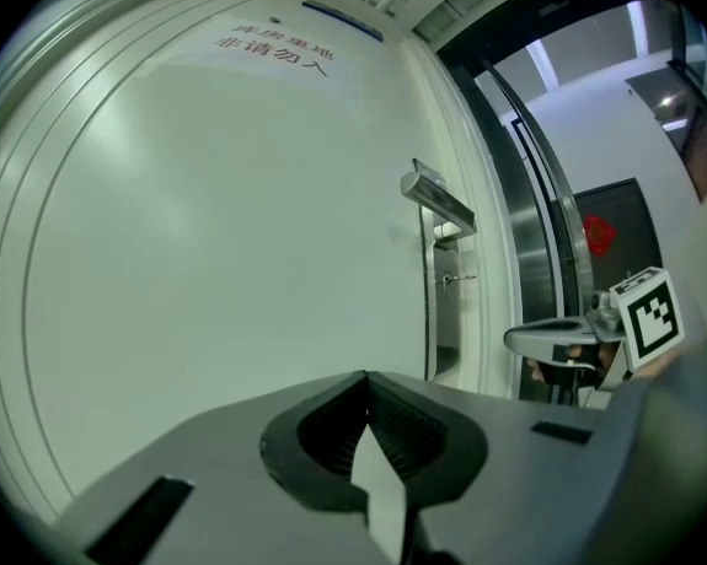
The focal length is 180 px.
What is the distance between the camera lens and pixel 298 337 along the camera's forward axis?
0.490 ft

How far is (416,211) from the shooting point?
0.243 m

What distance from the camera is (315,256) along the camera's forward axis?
0.165 meters

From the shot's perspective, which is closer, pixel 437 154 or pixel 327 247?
pixel 327 247

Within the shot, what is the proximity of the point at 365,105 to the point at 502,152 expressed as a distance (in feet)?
1.846

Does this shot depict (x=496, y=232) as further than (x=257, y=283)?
Yes

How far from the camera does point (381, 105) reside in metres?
0.247

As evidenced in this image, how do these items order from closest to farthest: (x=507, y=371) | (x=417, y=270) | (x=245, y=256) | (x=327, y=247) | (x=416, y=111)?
(x=245, y=256), (x=327, y=247), (x=417, y=270), (x=507, y=371), (x=416, y=111)

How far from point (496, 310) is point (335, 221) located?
28.9 centimetres

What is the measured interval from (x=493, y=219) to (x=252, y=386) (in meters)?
0.428

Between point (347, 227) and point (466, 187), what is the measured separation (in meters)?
0.270

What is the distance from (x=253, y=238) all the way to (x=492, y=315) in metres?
0.341

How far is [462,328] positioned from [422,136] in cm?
36.4

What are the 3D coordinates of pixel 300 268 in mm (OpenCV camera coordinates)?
(-46, -12, 157)

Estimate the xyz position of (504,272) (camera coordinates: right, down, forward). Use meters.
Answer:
(0.272, -0.018, 0.274)

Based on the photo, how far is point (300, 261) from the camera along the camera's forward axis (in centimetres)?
15.8

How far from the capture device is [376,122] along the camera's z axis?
0.232m

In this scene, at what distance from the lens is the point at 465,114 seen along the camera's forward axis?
1.111ft

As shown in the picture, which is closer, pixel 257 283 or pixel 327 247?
pixel 257 283

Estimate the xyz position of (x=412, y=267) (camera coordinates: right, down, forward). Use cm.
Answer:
(7.4, -1.9, 22.4)

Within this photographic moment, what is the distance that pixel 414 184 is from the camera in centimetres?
14.1

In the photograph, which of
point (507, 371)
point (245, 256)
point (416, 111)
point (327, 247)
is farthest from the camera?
point (416, 111)

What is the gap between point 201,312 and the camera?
4.57 inches
